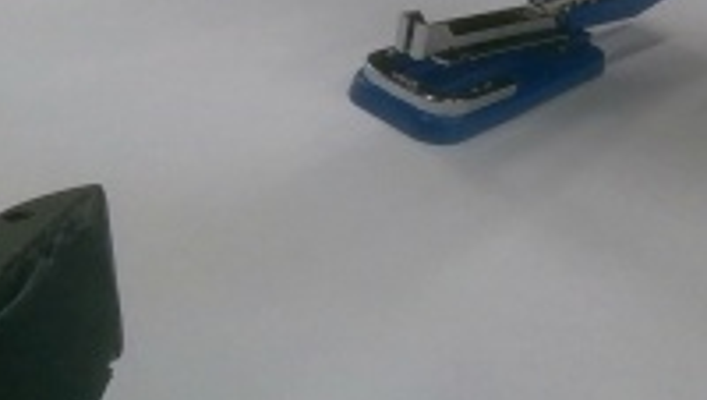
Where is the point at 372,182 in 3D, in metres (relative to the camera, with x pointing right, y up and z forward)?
(0.007, 0.006, 0.273)

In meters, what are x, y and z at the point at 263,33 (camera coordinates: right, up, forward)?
(-0.043, 0.081, 0.371)

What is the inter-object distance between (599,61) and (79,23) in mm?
247

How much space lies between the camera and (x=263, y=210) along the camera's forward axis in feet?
0.830

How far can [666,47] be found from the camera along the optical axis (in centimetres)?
41.4

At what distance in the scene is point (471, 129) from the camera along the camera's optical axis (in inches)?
11.96

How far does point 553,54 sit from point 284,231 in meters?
0.172

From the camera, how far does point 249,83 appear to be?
32.7cm

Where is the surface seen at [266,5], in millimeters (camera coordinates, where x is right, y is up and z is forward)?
(-45, 103, 403)

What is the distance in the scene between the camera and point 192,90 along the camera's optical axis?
316 millimetres

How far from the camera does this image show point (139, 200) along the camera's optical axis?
25.2 centimetres

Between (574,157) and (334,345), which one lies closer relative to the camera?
(334,345)

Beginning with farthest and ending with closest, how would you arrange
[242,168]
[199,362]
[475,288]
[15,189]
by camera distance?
[242,168] > [15,189] > [475,288] > [199,362]

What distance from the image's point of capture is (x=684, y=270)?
24.8cm

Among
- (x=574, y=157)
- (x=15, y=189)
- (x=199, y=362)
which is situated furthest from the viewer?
(x=574, y=157)

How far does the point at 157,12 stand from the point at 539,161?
20.3 cm

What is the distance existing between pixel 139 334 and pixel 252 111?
0.125m

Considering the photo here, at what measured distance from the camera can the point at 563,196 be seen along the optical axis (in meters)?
0.278

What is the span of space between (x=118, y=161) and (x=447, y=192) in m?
0.115

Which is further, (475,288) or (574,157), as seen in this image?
(574,157)

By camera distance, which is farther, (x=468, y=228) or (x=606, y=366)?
(x=468, y=228)

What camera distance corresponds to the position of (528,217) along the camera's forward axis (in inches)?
10.41
